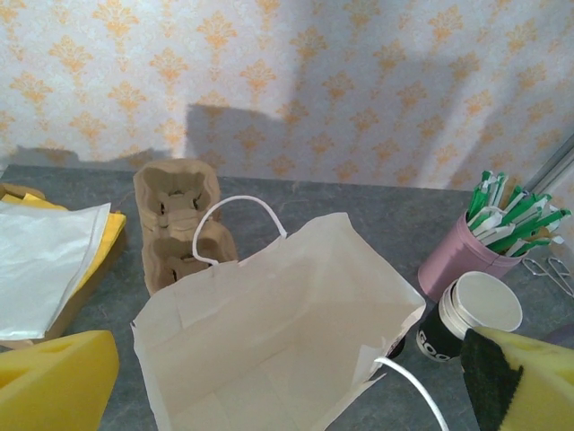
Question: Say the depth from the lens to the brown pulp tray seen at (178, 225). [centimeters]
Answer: About 43.6 centimeters.

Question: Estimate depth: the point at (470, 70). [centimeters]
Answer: Depth: 62.3 centimeters.

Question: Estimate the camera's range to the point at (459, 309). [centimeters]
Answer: Roughly 44.9 centimeters.

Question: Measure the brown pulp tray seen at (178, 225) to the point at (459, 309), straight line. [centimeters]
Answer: Estimated: 37.2 centimeters.

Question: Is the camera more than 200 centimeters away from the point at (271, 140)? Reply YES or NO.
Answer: NO

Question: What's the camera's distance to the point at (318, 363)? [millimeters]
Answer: Maybe 493 millimeters.

